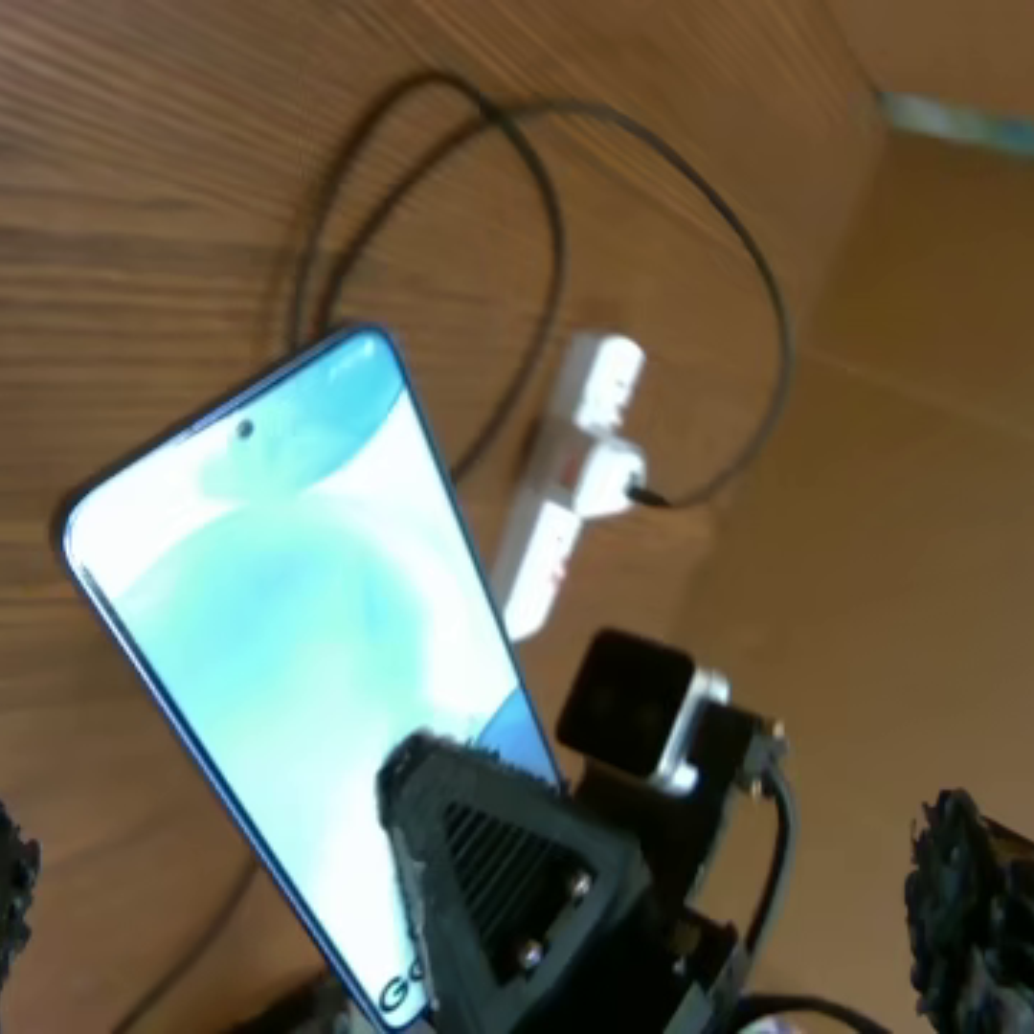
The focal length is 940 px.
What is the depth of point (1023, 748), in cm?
79.5
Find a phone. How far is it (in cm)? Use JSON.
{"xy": [271, 561], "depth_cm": 17.6}
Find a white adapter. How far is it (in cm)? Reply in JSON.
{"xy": [584, 469], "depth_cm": 54.5}
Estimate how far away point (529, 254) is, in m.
0.497
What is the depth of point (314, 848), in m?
0.197
